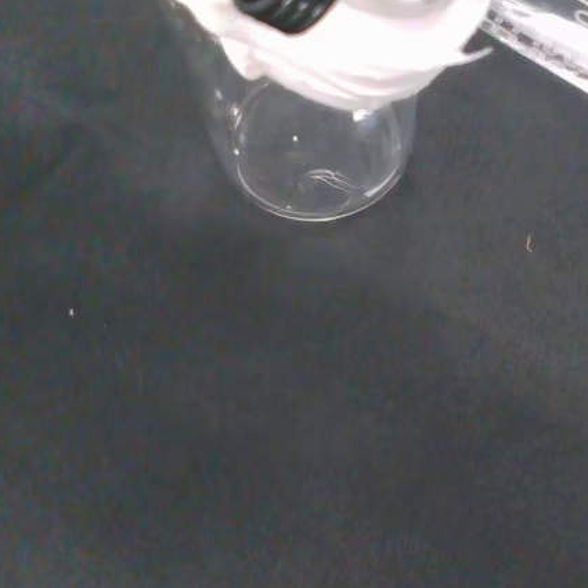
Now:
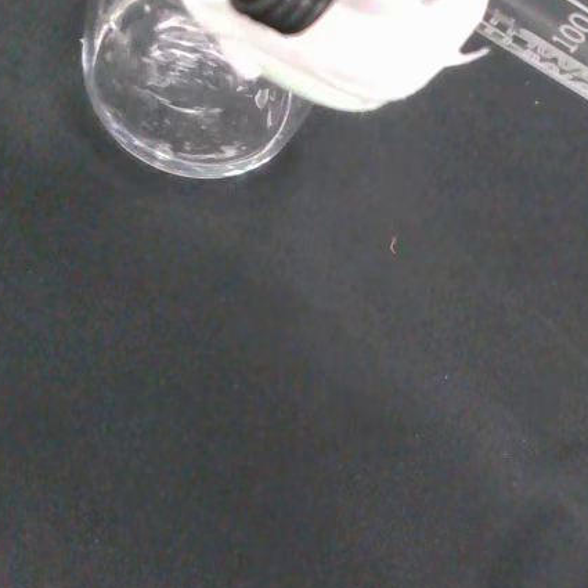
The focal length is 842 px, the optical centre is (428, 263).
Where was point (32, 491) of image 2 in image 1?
[215, 522]
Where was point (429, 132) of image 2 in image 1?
[549, 128]
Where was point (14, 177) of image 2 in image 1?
[173, 250]
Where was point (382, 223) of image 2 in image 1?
[513, 225]
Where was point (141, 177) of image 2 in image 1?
[278, 229]
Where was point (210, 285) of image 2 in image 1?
[352, 313]
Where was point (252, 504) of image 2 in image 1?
[420, 516]
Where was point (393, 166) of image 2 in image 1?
[516, 169]
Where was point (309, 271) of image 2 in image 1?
[445, 284]
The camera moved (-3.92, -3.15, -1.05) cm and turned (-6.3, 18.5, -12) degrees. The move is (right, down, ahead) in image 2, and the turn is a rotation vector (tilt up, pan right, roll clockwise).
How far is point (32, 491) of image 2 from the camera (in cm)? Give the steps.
Match in image 1: (215, 522)
Lens distortion: small
With the camera's turn undone = (215, 522) rotated by (6.3, -18.5, 12) degrees = (-150, 369)
Parallax in x = -150 - 32 = -182 px
Pixels from centre = -150 - 428 = -578 px
Depth = (focal length * move right - pixels from centre * move ahead) / parallax = (842 * (-3.92) - (-578) * (-1.05)) / (-182) = (-3300.64 - 606.9) / (-182) = -3907.54 / (-182) = 21.5 cm
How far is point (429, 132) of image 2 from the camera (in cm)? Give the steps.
Match in image 1: (549, 128)
Lens distortion: small
With the camera's turn undone = (549, 128) rotated by (6.3, -18.5, 12) degrees = (312, 31)
Parallax in x = 312 - 429 = -117 px
Pixels from centre = 312 - 428 = -116 px
Depth = (focal length * move right - pixels from centre * move ahead) / parallax = (842 * (-3.92) - (-116) * (-1.05)) / (-117) = (-3300.64 - 121.8) / (-117) = -3422.44 / (-117) = 29.3 cm
